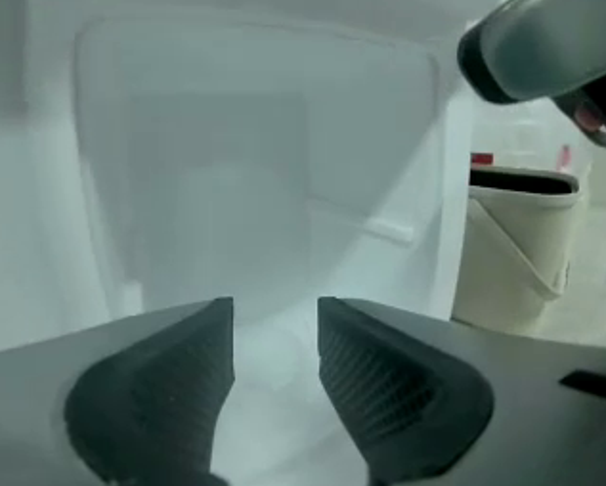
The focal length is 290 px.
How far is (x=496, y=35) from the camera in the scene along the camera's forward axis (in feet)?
0.18

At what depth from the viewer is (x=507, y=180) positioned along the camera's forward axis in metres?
0.47

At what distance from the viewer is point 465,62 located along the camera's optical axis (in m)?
0.07

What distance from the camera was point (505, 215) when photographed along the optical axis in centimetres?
35.4

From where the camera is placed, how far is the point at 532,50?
0.166 feet

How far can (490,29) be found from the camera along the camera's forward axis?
55 mm

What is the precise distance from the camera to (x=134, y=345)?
0.248 ft

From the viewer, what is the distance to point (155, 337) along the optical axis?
0.08 m

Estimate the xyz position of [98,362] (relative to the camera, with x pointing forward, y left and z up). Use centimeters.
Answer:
(6.4, 5.0, -3.3)

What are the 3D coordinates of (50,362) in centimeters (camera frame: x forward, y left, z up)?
(5.8, 6.1, -3.4)

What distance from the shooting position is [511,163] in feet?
1.60

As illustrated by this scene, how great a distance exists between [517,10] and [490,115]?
1.878ft

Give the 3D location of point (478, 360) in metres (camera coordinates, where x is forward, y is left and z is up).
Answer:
(0.080, -0.050, -0.036)
